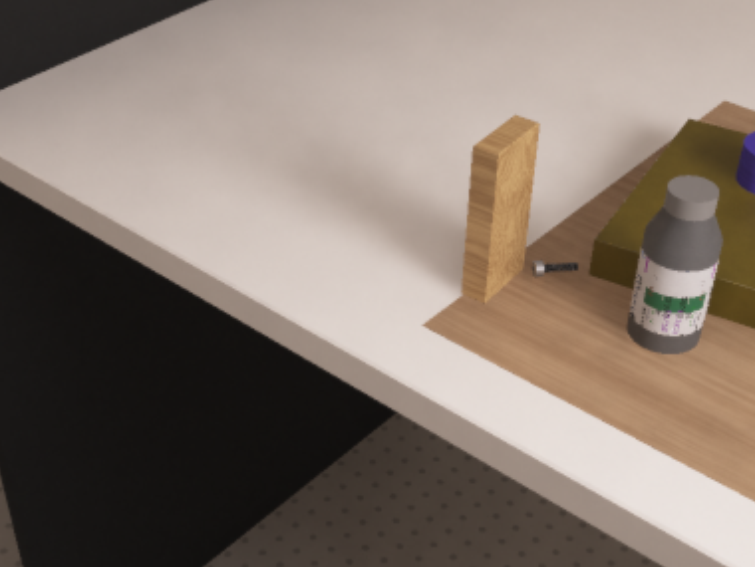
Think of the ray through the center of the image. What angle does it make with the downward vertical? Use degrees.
54
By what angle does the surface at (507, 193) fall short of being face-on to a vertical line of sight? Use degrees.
90
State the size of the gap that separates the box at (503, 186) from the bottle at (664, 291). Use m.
0.084
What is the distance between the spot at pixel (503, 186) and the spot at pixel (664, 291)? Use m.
0.118
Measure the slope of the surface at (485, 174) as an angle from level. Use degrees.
89
